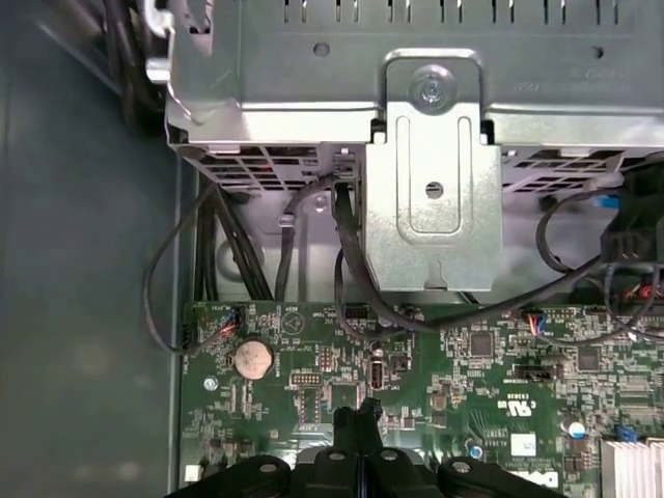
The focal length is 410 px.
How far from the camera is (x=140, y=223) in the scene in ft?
0.599

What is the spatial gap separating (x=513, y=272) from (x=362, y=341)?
0.319 ft

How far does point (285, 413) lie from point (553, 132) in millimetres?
184

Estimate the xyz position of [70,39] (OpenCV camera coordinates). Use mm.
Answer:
(-85, -70, 132)

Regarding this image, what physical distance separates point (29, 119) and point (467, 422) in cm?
23.1

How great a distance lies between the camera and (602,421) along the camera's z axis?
0.722 ft

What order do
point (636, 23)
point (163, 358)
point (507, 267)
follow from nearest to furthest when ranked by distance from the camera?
point (636, 23), point (163, 358), point (507, 267)

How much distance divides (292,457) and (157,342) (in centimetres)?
9.4

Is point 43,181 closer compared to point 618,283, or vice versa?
point 43,181

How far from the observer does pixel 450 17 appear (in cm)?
14.9

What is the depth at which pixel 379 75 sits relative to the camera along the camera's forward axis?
5.86 inches

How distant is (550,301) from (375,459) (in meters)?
0.172

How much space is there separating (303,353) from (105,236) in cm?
11.6

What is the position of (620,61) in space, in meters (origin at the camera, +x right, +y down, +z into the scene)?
(0.105, -0.070, 0.147)

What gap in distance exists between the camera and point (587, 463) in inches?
8.59

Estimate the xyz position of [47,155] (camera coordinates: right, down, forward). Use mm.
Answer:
(-86, -30, 124)

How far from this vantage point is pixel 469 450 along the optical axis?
21.6cm

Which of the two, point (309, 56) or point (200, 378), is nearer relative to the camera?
point (309, 56)

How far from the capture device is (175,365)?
0.718 feet

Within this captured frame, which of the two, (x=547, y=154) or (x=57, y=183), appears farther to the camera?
(x=547, y=154)

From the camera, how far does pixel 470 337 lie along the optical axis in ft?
0.734

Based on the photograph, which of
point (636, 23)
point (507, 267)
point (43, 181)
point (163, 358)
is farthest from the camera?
point (507, 267)

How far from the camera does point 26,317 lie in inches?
4.56
